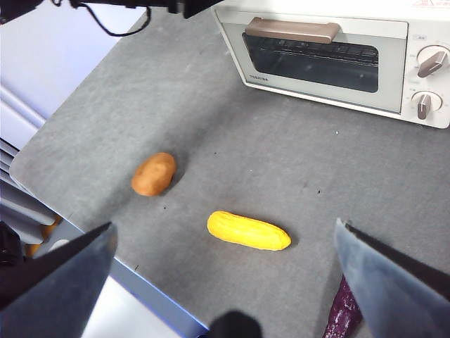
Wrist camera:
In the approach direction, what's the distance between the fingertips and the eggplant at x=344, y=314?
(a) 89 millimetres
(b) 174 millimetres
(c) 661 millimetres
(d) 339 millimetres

b

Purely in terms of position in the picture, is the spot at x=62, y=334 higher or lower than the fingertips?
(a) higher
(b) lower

b

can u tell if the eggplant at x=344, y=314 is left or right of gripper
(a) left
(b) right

b

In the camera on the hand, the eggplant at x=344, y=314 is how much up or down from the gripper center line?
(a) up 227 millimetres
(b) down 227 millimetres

b

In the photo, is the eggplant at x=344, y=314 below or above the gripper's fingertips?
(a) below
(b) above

a

